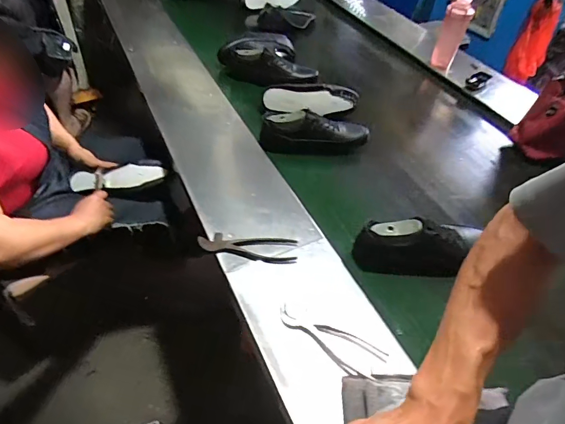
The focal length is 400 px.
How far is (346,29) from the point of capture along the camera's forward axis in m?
1.42

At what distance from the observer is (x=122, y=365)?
1377 millimetres

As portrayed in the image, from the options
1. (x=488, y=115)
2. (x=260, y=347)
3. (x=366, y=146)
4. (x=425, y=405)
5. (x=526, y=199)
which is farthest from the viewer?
(x=488, y=115)

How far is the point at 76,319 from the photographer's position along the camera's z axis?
1.31 meters

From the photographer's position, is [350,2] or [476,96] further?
[350,2]

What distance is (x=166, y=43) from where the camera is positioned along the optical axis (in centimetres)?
155.2

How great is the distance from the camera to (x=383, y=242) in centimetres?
79.0

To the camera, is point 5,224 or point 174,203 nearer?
point 5,224

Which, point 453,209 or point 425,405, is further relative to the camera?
point 453,209

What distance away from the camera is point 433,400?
383mm

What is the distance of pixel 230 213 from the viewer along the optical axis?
0.84 meters

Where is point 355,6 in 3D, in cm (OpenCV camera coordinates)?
(37.2, -104.7, 196.7)

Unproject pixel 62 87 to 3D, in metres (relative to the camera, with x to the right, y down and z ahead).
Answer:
(-1.098, -0.626, 1.946)

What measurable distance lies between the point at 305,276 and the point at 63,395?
105.3cm

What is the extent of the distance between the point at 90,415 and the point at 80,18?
1971mm

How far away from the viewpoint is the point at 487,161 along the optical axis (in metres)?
1.14

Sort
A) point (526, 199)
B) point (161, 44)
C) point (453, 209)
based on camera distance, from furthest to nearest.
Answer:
point (161, 44), point (453, 209), point (526, 199)

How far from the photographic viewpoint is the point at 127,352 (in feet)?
4.52

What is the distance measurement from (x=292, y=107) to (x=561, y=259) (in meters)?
0.88

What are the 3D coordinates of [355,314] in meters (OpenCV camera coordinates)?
(0.130, 0.182, 0.720)

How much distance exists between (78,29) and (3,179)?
5.659ft

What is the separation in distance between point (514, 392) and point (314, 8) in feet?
4.88

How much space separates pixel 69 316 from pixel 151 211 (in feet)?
1.65
